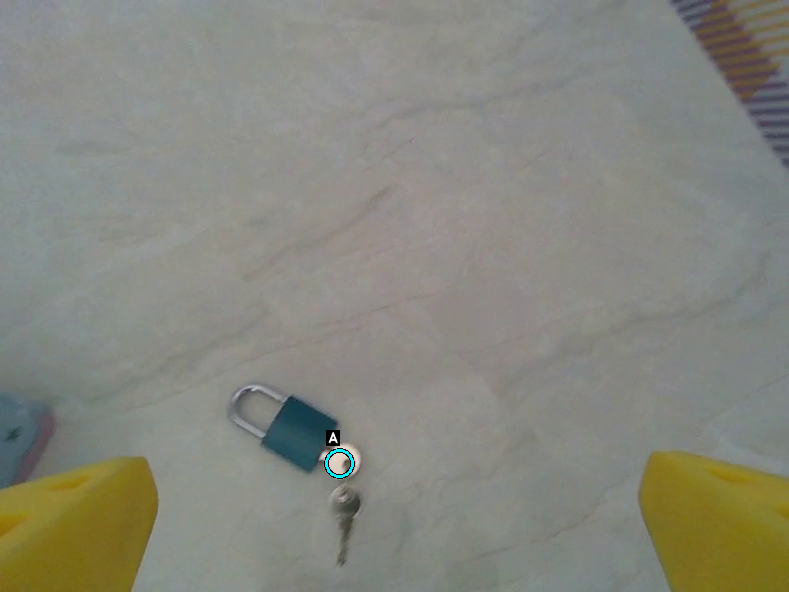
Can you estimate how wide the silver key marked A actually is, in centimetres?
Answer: about 1.5 centimeters
